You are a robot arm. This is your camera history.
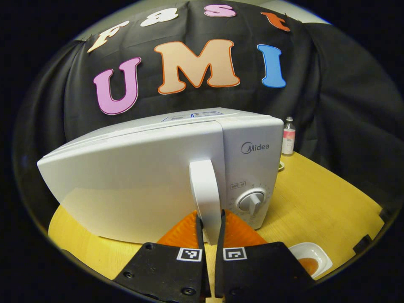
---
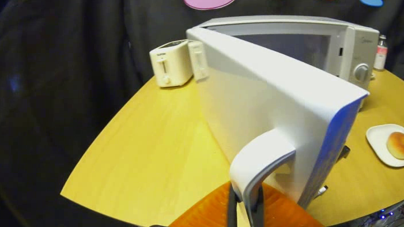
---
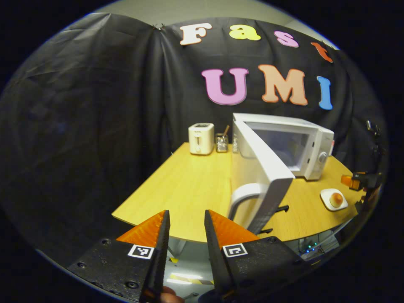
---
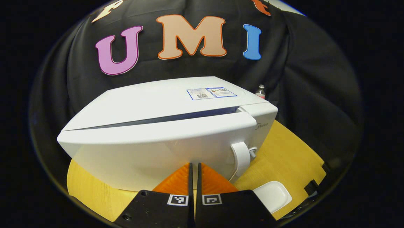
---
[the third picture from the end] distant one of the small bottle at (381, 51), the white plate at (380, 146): small bottle
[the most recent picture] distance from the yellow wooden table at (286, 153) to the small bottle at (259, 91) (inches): 15.0
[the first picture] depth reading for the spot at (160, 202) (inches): 5.6
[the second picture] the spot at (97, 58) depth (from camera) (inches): 29.2
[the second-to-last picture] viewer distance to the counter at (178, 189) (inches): 17.2
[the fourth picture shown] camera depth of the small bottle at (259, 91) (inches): 21.3
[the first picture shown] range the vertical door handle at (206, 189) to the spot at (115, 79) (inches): 29.2
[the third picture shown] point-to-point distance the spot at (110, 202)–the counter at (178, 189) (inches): 16.9
